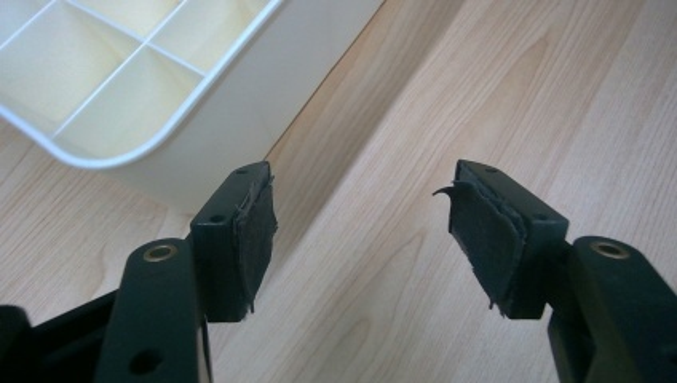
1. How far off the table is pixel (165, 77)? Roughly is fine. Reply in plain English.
Its height is 3 cm.
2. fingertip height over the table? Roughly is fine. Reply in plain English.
The drop is 6 cm.
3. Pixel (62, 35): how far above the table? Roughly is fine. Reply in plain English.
Its height is 4 cm.
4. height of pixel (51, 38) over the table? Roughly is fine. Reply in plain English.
It's 4 cm up.
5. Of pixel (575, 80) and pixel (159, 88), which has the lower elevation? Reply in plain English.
It's pixel (575, 80).
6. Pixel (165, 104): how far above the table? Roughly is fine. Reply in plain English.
Its height is 2 cm.
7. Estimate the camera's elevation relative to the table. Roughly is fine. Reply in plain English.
It's 17 cm up.
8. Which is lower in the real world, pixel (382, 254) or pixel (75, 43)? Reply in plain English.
Pixel (382, 254) is lower.
